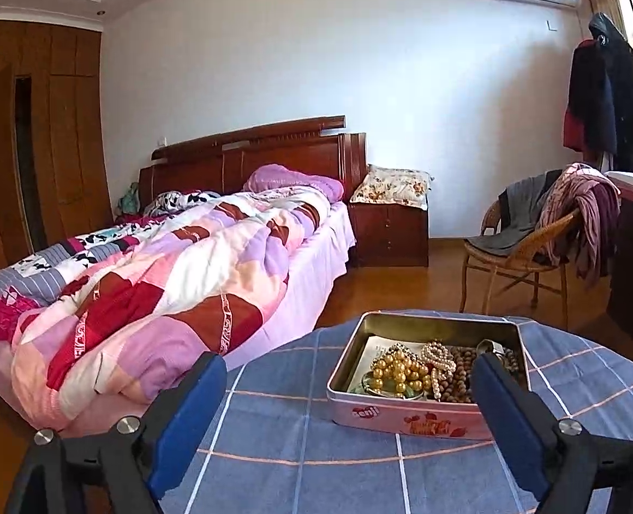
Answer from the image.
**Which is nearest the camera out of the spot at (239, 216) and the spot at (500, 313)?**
the spot at (500, 313)

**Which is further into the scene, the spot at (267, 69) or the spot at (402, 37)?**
the spot at (267, 69)

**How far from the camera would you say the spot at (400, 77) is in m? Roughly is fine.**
approximately 2.2 m

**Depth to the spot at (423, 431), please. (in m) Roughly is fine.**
approximately 0.3 m

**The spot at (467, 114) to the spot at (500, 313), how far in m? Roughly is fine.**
approximately 1.5 m

